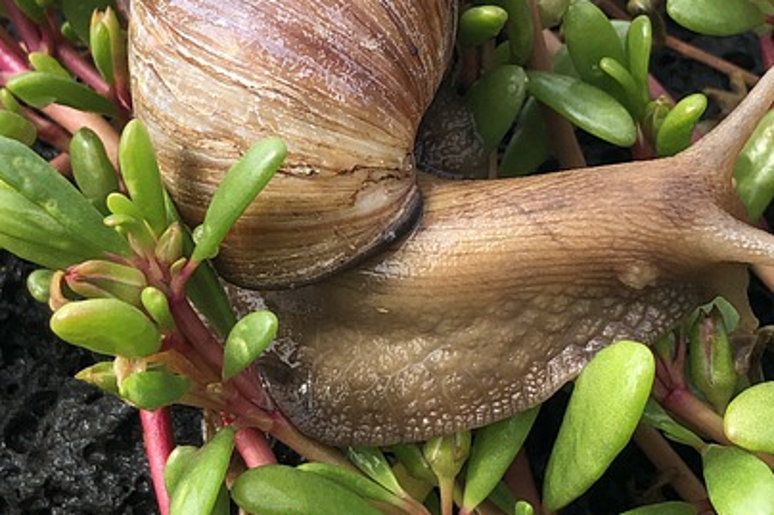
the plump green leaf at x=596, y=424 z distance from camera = 19.5 centimeters
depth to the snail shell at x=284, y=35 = 21.9 centimeters
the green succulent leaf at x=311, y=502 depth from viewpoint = 20.0 centimeters
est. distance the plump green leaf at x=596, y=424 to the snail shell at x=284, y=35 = 6.2 centimeters
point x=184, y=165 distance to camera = 22.2 centimeters
